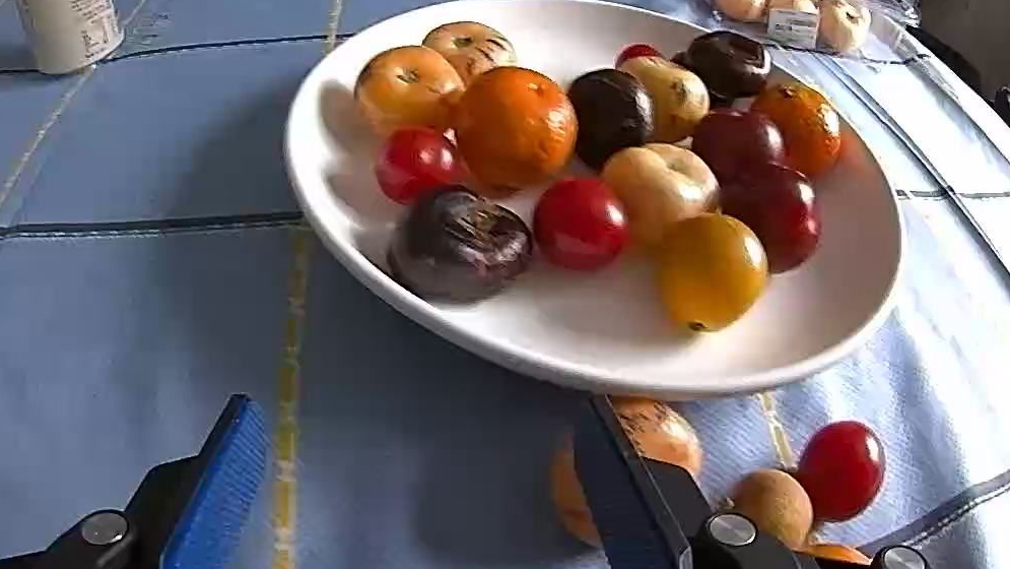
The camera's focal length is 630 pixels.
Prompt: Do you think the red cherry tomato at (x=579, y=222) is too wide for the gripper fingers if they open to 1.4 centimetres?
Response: Yes.

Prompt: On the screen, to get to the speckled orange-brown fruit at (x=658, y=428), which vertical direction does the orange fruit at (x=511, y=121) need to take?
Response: down

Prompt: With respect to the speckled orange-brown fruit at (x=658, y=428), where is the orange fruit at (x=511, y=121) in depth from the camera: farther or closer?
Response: farther

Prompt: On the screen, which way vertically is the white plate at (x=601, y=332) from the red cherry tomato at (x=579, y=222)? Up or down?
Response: down

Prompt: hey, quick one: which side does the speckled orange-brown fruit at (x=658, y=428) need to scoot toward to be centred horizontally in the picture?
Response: left

